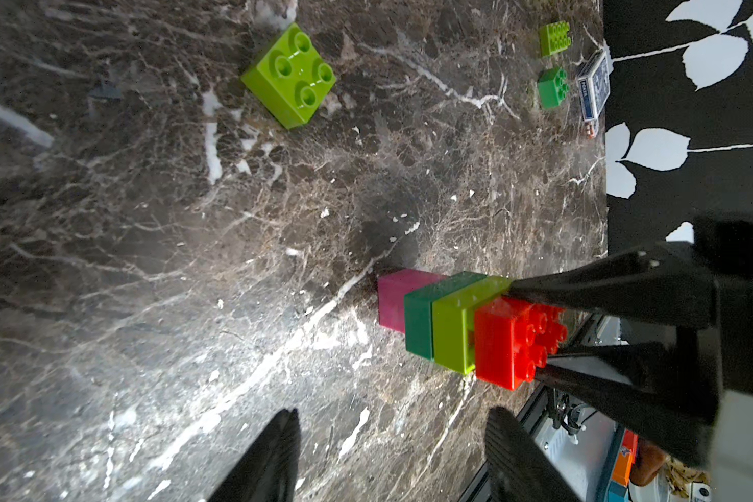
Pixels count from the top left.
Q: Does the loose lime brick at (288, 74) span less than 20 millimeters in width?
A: no
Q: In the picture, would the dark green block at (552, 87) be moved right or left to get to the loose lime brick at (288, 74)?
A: left
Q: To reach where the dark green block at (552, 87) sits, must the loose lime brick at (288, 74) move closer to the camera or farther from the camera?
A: farther
